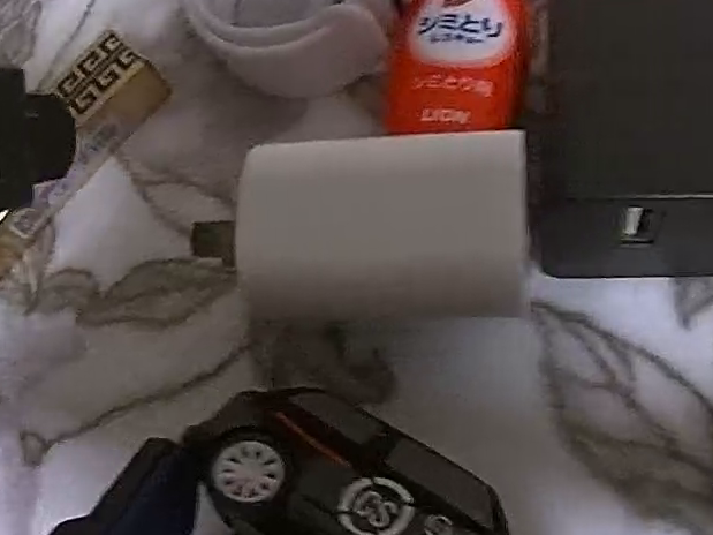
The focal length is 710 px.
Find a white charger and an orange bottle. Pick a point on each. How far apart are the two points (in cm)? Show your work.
White charger: at (382, 230), depth: about 9.8 cm
Orange bottle: at (452, 51), depth: about 13.3 cm
Offset across the image: about 3.6 cm
Depth offset = 13.3 - 9.8 = 3.5 cm
Total distance = sqrt(offset across the image^2 + depth offset^2) = sqrt(3.6^2 + 3.5^2) = 5.0 cm
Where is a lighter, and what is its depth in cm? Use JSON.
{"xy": [110, 96], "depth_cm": 14.8}
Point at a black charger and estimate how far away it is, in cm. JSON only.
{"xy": [647, 132], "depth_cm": 11.2}
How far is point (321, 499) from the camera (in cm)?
9.6
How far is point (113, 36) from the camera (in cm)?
15.5
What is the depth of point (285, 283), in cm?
10.0
